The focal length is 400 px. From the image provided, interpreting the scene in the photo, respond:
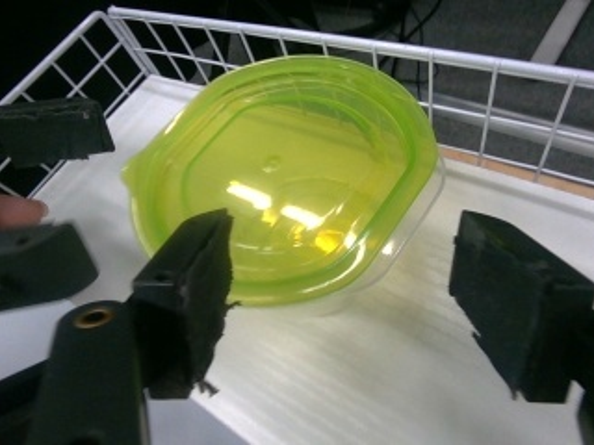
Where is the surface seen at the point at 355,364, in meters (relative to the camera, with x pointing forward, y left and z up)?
(0.159, -0.023, -0.056)

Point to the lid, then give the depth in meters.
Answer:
(281, 177), 0.161 meters

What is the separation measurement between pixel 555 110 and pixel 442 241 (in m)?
1.29

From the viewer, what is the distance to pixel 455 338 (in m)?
0.15

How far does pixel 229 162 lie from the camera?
166 mm

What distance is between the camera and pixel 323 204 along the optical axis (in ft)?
0.49

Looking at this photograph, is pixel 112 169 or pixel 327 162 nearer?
pixel 327 162

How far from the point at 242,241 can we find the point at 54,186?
186mm

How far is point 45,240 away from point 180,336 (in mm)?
56

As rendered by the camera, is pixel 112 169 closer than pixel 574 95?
Yes

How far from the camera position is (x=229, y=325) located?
18.1cm

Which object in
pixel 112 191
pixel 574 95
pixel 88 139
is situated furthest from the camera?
pixel 574 95

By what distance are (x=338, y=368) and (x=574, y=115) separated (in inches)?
52.52

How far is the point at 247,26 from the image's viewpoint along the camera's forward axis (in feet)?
0.67

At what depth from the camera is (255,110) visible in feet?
0.56

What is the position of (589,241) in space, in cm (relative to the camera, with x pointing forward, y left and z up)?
(15.7, -11.6, -0.8)

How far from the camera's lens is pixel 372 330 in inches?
6.43

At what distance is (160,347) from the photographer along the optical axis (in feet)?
0.25
